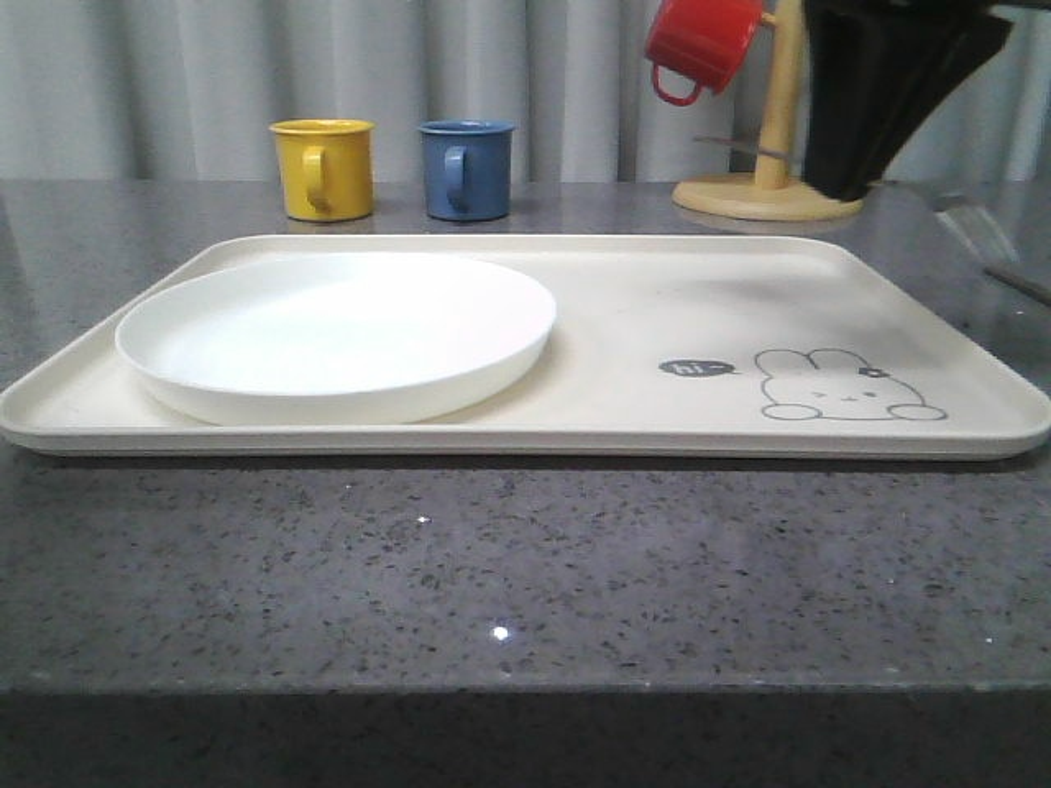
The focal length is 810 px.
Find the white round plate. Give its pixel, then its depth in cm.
(197, 337), 37.8 cm
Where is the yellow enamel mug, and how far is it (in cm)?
(325, 164), 58.8 cm
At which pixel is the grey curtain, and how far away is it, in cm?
(94, 92), 74.8 cm
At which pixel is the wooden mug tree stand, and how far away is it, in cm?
(772, 191), 66.5 cm
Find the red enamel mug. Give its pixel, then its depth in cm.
(703, 43), 60.8 cm
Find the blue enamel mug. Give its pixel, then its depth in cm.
(467, 163), 59.3 cm
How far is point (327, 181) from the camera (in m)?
0.594
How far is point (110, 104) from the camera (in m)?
0.758
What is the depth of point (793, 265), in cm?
49.6
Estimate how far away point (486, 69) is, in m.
0.732
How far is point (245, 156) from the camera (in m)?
0.767
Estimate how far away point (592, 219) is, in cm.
78.4
